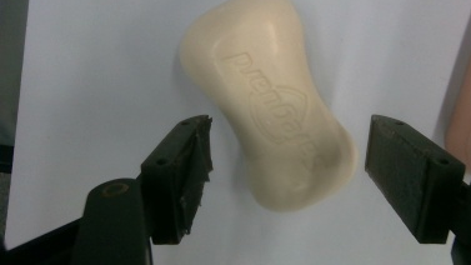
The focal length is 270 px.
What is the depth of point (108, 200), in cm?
6.0
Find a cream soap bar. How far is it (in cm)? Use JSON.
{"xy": [271, 93], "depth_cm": 11.2}
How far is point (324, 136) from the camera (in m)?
0.12
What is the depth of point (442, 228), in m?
0.07
